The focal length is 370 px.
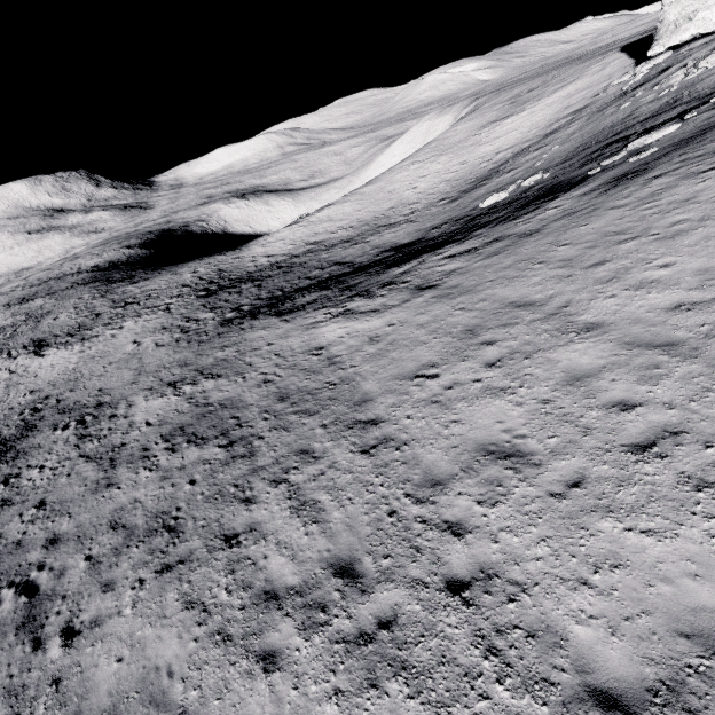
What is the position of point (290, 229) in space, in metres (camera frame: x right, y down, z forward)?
(-9.74, -18.63, 53.30)

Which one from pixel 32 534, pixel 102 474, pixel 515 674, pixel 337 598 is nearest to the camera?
pixel 515 674

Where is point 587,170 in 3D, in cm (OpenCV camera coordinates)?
(1227, -1002, 1950)

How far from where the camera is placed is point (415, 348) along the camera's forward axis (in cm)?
1274

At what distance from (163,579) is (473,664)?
299 inches

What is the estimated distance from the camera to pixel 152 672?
732 cm

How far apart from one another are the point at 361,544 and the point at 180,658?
164 inches

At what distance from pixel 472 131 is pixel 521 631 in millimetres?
59263

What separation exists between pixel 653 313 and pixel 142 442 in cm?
1827

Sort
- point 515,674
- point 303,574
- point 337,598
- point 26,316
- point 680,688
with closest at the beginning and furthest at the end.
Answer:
point 680,688
point 515,674
point 337,598
point 303,574
point 26,316

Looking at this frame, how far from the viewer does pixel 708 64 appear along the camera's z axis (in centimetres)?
2271

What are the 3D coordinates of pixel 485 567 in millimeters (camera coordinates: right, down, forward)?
(2194, 3603, 6300)

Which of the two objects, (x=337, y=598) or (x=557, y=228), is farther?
(x=557, y=228)

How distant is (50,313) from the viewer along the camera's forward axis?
1977 inches

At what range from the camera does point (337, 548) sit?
7.85 metres

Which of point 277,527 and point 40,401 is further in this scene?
point 40,401

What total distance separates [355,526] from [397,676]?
2782mm

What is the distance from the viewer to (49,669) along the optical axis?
8.29m

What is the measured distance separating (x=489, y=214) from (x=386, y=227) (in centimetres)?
1720

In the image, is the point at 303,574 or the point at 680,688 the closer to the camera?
the point at 680,688

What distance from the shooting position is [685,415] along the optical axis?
6676 mm

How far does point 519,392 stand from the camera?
893cm

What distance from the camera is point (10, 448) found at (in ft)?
66.8
